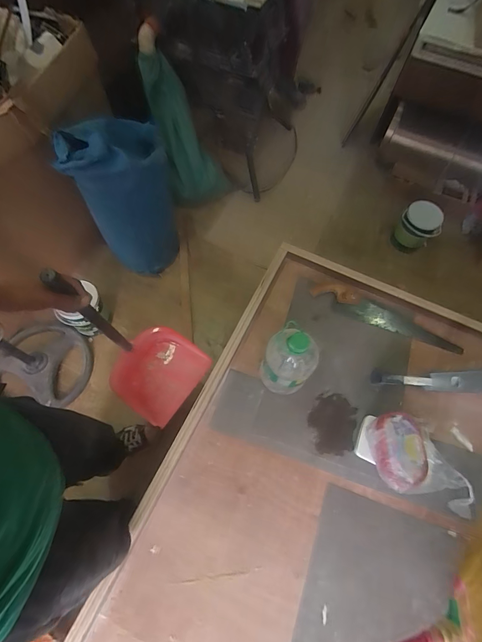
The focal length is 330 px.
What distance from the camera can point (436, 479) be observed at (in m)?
0.870

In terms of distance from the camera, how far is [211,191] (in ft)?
6.113

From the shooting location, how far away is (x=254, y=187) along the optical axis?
6.078ft

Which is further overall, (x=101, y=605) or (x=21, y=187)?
(x=21, y=187)

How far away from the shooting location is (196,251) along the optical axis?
169.7 cm

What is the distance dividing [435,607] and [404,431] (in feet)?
1.421

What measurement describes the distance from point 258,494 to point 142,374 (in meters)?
0.514

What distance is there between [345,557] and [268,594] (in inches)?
8.86

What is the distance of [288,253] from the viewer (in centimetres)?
126.1

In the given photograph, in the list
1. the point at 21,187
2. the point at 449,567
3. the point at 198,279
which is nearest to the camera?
the point at 449,567

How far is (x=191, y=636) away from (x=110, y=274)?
1.388m

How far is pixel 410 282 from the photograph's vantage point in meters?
1.811

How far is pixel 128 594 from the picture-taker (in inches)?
32.52

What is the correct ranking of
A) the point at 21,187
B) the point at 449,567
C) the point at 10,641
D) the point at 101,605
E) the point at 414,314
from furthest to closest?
the point at 414,314 → the point at 21,187 → the point at 449,567 → the point at 101,605 → the point at 10,641

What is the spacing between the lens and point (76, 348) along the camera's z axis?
1.457 meters

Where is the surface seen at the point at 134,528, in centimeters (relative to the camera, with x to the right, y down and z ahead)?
(-27.8, 54.6, 85.4)

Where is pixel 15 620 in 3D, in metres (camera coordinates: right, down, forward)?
(-0.304, 0.404, 0.439)

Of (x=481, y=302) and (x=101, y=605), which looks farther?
(x=481, y=302)

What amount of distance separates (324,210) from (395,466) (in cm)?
148.2

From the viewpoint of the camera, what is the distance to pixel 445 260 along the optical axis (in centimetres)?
182.0

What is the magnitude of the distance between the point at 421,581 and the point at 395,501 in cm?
18.6

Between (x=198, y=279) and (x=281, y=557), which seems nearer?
(x=281, y=557)

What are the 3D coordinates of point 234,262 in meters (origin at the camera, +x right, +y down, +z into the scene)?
(-0.036, -0.305, 1.682)
